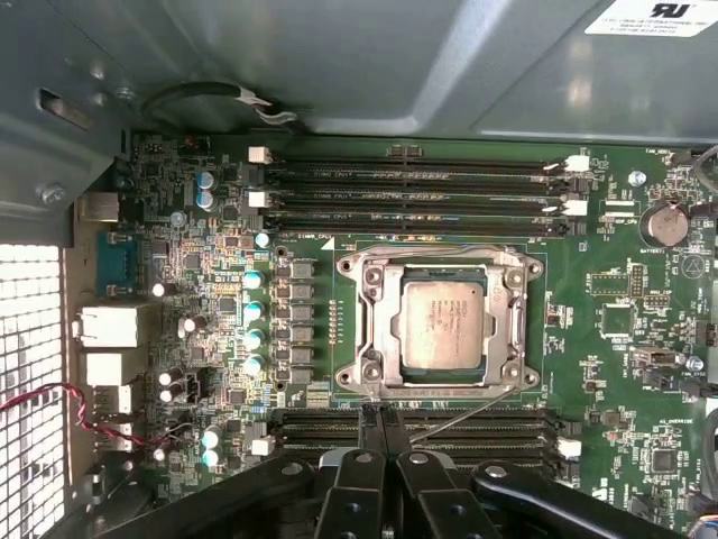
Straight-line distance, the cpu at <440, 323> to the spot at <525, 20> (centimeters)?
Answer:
~13.7 cm
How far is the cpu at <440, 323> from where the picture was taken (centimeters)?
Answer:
~21.7 cm
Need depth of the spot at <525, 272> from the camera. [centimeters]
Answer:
~22.1 cm
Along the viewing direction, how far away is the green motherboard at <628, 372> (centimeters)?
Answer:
~23.1 cm
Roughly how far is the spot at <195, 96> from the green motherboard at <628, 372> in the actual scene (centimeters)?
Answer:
~24.2 cm
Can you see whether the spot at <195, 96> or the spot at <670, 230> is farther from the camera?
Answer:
the spot at <670, 230>
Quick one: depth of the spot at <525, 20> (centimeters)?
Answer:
~11.3 cm
